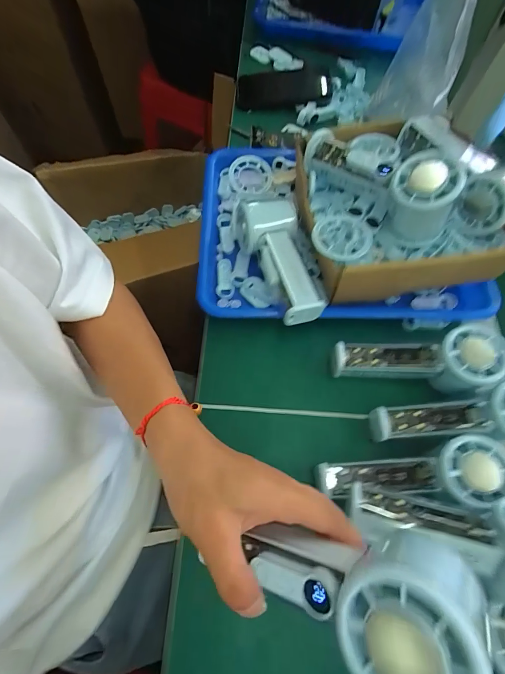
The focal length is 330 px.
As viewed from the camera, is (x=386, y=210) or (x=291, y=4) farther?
(x=291, y=4)

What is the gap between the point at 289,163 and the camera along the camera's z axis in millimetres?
440

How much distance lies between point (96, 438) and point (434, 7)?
0.606 meters

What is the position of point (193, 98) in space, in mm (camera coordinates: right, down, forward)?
(-151, -607, 829)

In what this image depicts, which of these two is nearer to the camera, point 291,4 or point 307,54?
point 307,54

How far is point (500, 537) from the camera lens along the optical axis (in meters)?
0.221

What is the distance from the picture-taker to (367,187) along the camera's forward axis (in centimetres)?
32.8

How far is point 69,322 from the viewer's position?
281 millimetres

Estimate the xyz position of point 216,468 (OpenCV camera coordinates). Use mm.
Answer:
(-22, 80, 198)

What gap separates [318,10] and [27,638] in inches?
39.79

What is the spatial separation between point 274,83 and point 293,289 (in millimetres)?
445

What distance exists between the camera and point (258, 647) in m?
0.264

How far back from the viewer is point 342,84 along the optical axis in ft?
1.756

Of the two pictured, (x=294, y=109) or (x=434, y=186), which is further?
(x=294, y=109)

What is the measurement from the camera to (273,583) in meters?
0.178

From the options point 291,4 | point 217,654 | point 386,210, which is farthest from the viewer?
point 291,4

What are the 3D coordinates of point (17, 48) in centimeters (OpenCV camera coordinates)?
(-78.4, -96.0, 108.2)

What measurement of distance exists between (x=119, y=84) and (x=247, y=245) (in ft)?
3.811

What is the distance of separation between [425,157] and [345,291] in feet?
0.455

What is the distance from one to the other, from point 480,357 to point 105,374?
0.331m

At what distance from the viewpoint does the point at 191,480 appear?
0.624 feet

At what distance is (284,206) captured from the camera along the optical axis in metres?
0.368

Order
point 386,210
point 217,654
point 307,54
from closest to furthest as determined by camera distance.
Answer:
point 217,654 < point 386,210 < point 307,54
